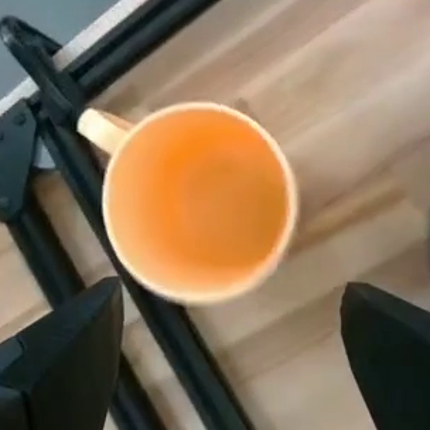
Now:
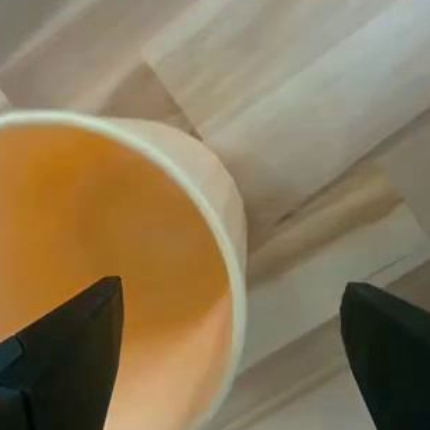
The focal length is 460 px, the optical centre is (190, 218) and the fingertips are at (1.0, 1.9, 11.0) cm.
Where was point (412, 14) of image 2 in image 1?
[418, 75]
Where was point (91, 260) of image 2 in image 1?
[189, 214]
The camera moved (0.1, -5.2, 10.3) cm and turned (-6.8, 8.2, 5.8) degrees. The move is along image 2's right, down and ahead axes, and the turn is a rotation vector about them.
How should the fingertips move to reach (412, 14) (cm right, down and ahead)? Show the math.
In image 1: (418, 75)
Lens distortion: small
Without the rotation = (418, 75) rotated by (6.8, -8.2, -5.8) degrees = (332, 3)
Parallax in x = 332 - 412 = -80 px
Pixels from centre = 332 - 190 = 142 px
Depth = (focal length · move right - pixels from centre · move ahead) / parallax = (460 · 0.1 - 142 · 10.3) / (-80) = (46 - 1462.6) / (-80) = -1416.6 / (-80) = 17.7 cm
Right of the camera = (x - centre x) · depth / focal length = (412 - 190) · 17.7 / 460 = 8.5 cm
Down from the camera = (y - centre y) · depth / focal length = (14 - 218) · 17.7 / 460 = -7.8 cm
From the fingertips = (right, down, depth) - fingertips = (8.5, -7.8, 17.7) - (1.0, 1.9, 11.0) = (7.5, -9.7, 6.7) cm
Between the fingers? no
